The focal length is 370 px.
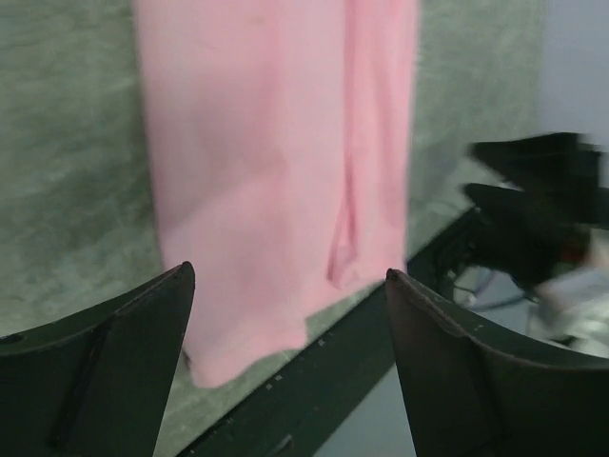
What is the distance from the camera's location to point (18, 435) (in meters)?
0.063

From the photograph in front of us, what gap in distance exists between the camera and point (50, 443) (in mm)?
71

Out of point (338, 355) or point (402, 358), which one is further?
point (338, 355)

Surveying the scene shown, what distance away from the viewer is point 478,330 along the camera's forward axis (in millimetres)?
84

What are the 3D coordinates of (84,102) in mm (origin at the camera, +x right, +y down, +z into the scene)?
(-108, -64, 182)

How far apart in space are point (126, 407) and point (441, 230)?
1.443 feet

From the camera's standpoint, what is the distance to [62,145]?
180mm

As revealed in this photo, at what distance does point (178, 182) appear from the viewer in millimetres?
223

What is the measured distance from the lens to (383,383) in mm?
450

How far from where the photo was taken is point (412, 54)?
1.164 feet

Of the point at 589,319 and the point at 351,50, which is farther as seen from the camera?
the point at 351,50

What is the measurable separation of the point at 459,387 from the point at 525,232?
0.982ft

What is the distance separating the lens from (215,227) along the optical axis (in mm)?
247

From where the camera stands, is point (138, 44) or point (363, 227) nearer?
point (138, 44)

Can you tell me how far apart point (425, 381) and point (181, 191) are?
0.177 meters

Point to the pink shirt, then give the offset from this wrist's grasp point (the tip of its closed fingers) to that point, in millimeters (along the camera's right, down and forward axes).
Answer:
(276,162), offset (-13, -67, 121)

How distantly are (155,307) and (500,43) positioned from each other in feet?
1.795

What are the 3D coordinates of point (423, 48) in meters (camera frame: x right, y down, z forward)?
(0.120, -0.181, 0.366)
